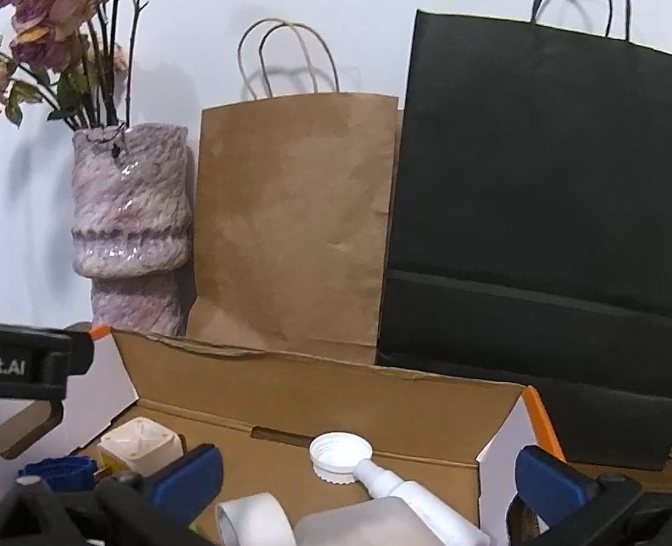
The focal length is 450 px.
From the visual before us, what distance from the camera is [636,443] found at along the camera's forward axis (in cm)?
28.3

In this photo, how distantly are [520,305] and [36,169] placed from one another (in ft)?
2.340

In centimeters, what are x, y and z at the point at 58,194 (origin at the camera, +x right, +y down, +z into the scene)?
(-42.4, -13.5, 58.9)

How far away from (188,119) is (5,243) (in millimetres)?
471

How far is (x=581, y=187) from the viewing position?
0.916 feet

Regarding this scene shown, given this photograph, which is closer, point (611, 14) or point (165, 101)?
point (611, 14)

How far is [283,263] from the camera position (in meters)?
0.404

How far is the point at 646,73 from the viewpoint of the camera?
247 mm

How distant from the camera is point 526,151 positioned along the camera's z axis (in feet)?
0.950

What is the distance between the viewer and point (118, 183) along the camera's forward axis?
1.286ft

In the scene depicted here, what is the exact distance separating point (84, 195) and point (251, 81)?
8.37 inches

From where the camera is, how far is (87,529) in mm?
70

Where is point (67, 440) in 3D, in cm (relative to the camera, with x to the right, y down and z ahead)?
(-20.0, 11.3, 27.0)

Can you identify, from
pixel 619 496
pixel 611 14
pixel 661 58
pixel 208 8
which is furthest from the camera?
pixel 208 8

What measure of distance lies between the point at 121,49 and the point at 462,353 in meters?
0.547

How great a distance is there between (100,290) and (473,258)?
0.370 meters

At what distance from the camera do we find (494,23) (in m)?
0.283

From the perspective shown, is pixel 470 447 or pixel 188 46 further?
pixel 188 46

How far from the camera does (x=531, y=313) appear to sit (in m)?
0.304

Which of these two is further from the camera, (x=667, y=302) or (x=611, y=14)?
(x=611, y=14)

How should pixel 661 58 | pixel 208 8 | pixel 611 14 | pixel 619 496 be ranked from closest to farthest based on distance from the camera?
pixel 619 496 < pixel 661 58 < pixel 611 14 < pixel 208 8

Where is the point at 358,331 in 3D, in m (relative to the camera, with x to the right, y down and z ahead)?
(0.019, 0.051, 0.390)

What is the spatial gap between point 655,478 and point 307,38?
20.96 inches
